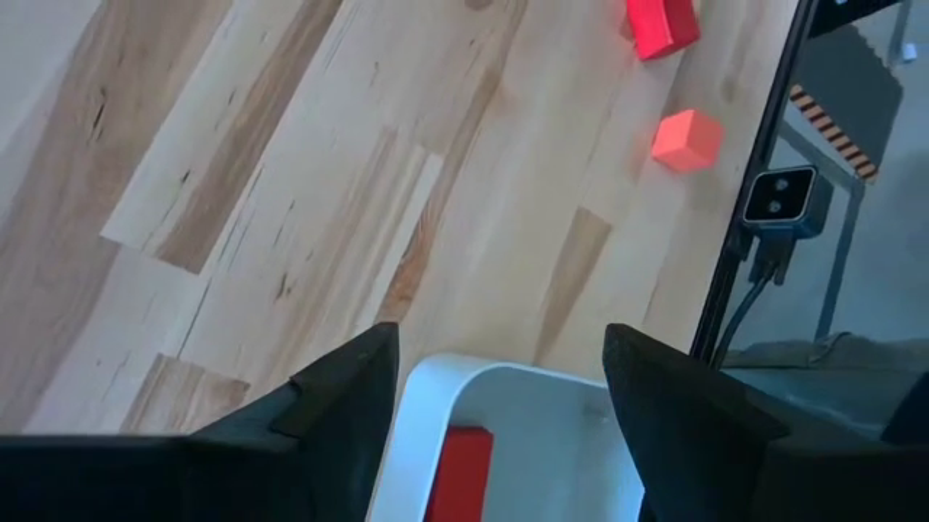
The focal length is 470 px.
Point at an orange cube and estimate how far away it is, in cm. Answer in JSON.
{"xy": [688, 138], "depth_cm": 31.2}
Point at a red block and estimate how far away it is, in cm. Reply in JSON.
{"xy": [675, 35], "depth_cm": 31.0}
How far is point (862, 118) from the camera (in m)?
1.85
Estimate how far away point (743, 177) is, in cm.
37.6
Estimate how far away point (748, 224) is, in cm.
35.5
